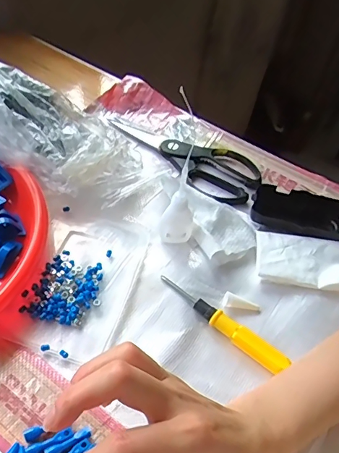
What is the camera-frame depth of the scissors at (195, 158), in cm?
56.1
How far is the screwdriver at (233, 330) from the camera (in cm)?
40.7
